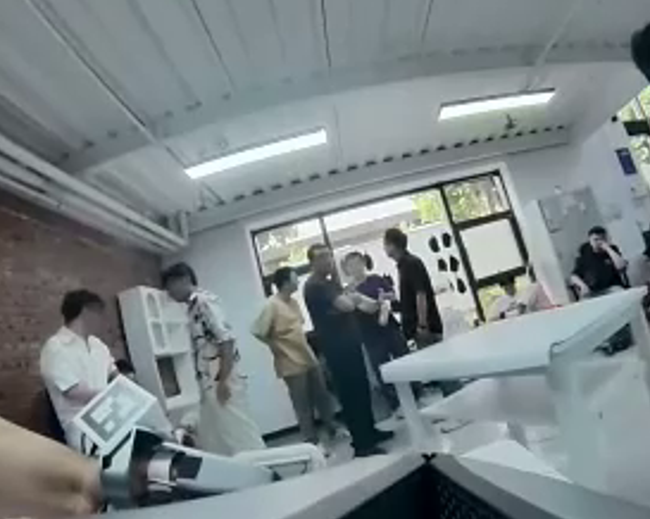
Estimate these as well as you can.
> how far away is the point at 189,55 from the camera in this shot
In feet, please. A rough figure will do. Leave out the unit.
8
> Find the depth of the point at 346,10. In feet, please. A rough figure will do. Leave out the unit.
7
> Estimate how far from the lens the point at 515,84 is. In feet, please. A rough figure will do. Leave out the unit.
11
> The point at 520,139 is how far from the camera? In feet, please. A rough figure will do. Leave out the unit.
14
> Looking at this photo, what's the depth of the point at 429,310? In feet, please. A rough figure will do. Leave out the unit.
9
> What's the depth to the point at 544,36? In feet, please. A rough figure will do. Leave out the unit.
8
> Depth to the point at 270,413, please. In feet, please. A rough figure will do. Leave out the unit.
14
